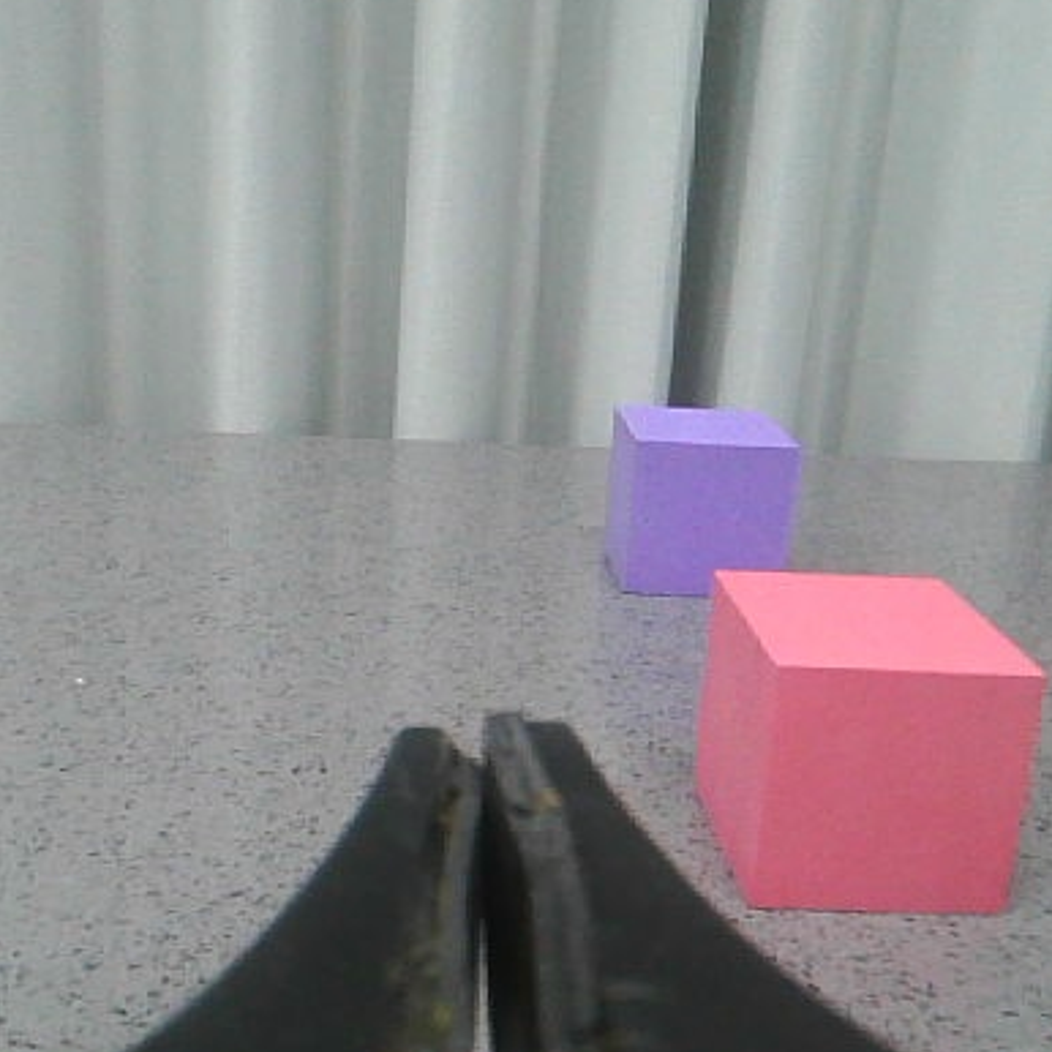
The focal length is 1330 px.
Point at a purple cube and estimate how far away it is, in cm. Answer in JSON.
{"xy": [701, 481], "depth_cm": 49.2}
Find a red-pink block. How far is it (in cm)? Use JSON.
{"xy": [870, 712], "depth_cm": 29.4}
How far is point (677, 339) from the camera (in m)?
0.746
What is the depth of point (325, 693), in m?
0.404
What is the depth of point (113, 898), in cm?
29.7
